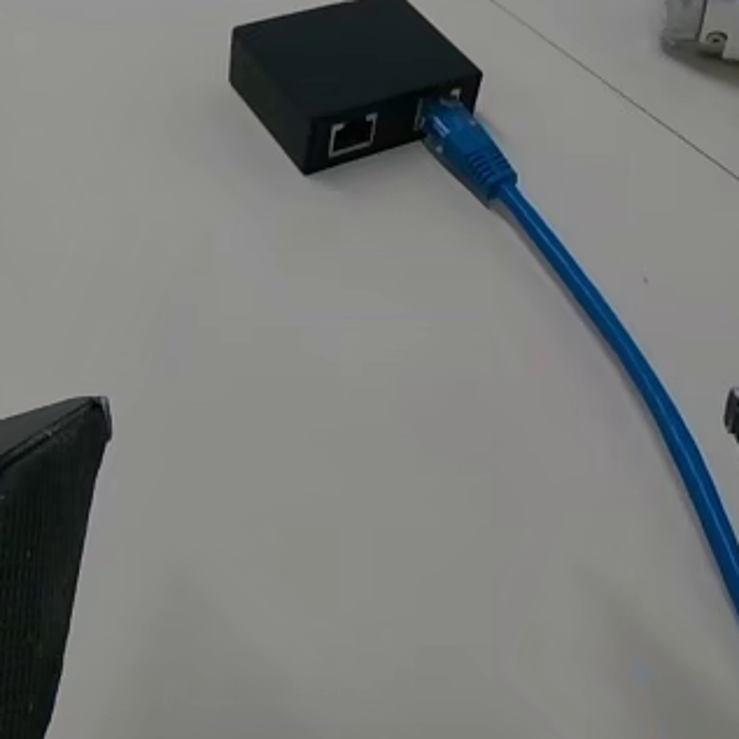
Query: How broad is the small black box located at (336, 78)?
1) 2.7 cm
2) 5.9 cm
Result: 2
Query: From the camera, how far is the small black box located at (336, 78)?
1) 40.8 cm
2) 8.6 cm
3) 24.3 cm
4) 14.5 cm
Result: 3
